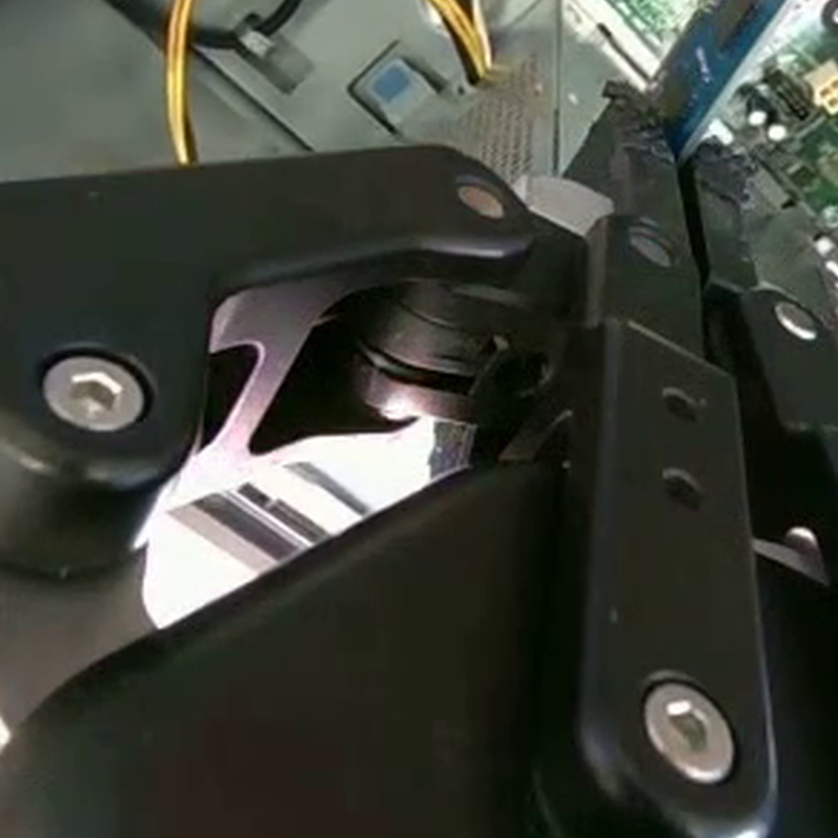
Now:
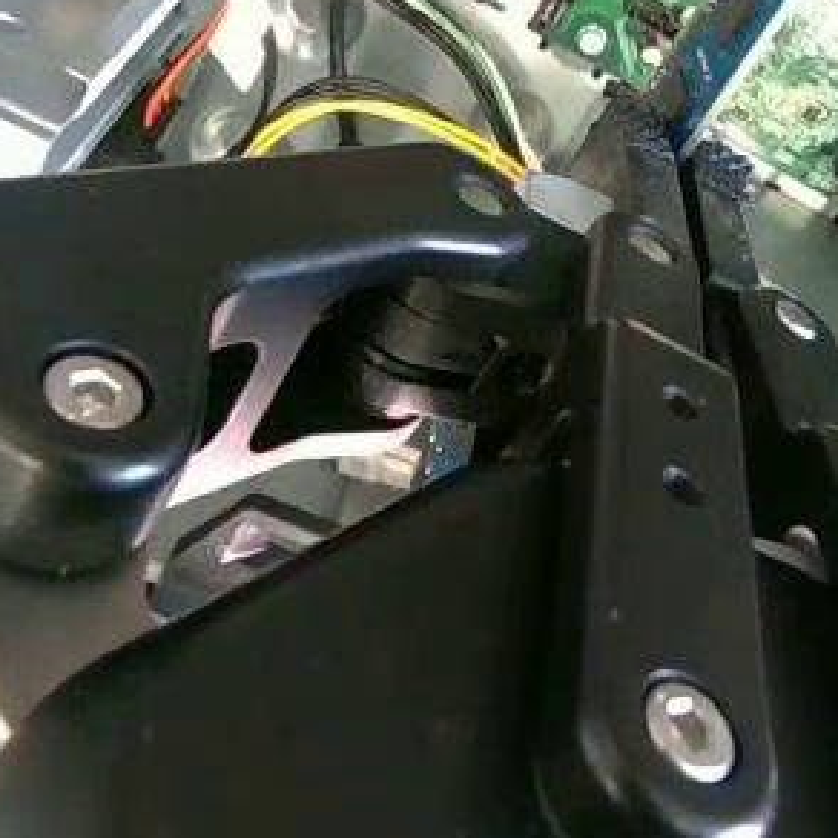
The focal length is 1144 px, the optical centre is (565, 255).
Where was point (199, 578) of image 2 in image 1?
hidden
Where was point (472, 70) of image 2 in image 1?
out of view
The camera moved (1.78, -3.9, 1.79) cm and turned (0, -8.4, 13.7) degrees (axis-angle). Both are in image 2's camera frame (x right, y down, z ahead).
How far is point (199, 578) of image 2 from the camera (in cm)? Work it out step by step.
Match in image 1: hidden, so can't triangulate
Depth ≈ 21.6 cm
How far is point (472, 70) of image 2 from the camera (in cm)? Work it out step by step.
Match in image 1: out of view, so can't triangulate
Depth ≈ 31.0 cm
